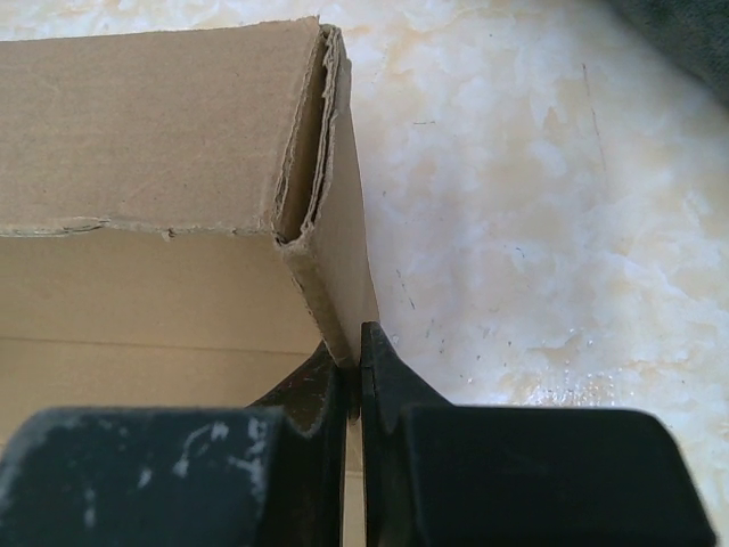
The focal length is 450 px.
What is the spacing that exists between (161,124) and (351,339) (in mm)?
61

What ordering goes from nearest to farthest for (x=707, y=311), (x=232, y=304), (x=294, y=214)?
1. (x=294, y=214)
2. (x=232, y=304)
3. (x=707, y=311)

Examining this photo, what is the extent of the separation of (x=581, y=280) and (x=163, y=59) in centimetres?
21.9

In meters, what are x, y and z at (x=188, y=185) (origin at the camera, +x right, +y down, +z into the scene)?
(-0.028, -0.014, 0.070)

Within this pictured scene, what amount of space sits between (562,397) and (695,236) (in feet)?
0.36

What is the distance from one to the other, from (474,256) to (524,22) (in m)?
0.15

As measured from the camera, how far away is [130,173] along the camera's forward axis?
0.07 meters

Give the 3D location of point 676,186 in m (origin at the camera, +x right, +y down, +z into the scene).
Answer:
(0.168, -0.049, 0.239)

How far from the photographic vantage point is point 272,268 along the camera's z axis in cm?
16.3

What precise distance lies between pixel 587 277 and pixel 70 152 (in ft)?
0.77

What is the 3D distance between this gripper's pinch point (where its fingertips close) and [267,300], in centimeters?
4.9

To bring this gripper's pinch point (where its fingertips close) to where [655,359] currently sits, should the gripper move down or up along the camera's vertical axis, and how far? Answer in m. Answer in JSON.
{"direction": "down", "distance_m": 0.022}

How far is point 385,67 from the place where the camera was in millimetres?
274

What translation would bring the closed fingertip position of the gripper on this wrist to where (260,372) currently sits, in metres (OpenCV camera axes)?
(-0.050, 0.029, 0.081)

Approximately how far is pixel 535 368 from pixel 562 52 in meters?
0.18

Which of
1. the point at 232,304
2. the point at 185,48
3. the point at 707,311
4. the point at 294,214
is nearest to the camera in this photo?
the point at 294,214

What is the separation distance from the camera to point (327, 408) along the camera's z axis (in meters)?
0.08

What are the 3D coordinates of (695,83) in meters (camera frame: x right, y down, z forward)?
(0.185, -0.108, 0.247)

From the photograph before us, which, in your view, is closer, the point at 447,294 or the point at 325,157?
the point at 325,157

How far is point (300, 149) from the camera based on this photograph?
7.4 centimetres

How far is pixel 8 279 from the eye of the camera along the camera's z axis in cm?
18.1

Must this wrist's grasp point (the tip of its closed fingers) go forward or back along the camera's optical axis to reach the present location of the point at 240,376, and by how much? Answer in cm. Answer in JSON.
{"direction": "forward", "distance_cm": 8.1}

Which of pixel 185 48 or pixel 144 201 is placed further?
pixel 185 48

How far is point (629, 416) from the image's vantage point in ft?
0.11

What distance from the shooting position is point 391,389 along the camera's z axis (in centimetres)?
9.0

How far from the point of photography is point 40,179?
7.6cm

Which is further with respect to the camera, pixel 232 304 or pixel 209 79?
pixel 232 304
